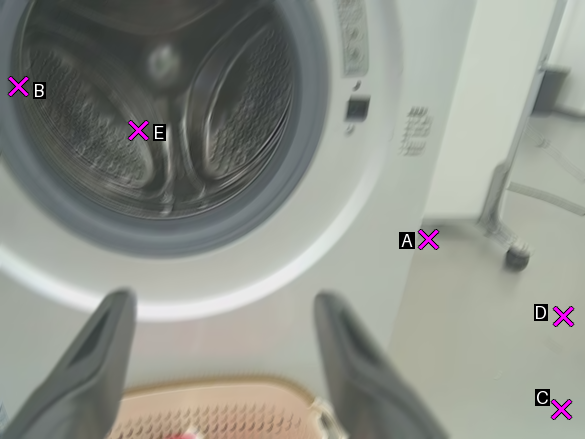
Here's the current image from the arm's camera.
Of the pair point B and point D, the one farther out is point D.
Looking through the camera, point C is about 0.764 m away.
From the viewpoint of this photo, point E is 0.507 m away.
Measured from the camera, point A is 1.306 m away.
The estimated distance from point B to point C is 0.903 m.
